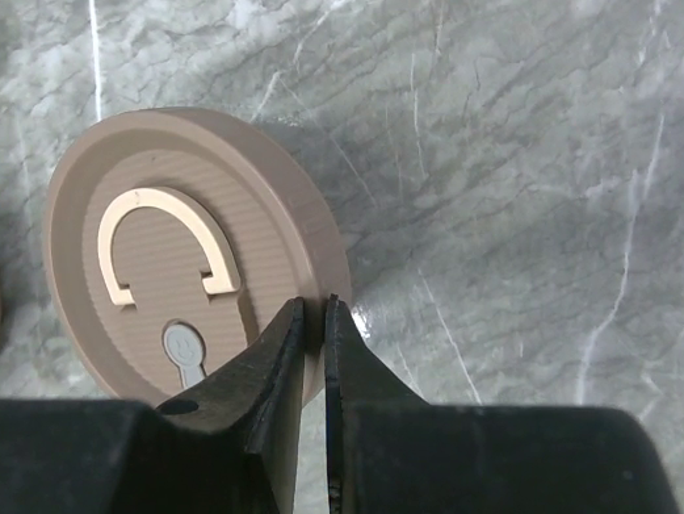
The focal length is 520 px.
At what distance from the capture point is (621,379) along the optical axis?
216 millimetres

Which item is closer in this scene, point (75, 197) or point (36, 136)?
point (75, 197)

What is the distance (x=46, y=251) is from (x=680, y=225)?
9.33 inches

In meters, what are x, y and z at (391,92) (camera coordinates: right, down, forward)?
(0.020, -0.066, 0.208)

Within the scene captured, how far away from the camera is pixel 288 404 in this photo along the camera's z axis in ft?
0.302

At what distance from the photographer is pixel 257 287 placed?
0.519 ft

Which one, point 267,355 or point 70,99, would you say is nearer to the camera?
point 267,355

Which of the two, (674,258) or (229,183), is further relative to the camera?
(674,258)

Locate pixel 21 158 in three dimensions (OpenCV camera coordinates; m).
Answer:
(-0.152, -0.047, 0.240)

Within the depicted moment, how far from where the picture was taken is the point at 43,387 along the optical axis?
263 millimetres

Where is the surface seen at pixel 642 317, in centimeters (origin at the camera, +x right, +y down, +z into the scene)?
(12.2, 2.4, 21.0)

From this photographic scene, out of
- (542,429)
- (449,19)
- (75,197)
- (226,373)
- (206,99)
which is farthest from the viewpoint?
(206,99)

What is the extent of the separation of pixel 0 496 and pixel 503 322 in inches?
8.24

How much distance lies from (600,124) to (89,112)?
0.217 metres

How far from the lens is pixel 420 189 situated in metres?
0.214

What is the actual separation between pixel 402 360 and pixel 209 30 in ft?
0.539

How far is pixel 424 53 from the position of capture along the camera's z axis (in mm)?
203

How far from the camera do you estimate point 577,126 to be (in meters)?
0.200

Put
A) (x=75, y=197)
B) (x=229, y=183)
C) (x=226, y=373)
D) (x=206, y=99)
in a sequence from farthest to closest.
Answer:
(x=206, y=99) > (x=75, y=197) > (x=229, y=183) > (x=226, y=373)

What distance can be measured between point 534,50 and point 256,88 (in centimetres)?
11.2

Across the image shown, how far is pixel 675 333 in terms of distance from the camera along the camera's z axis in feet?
0.686

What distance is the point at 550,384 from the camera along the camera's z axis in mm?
221

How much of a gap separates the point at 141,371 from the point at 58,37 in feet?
0.509
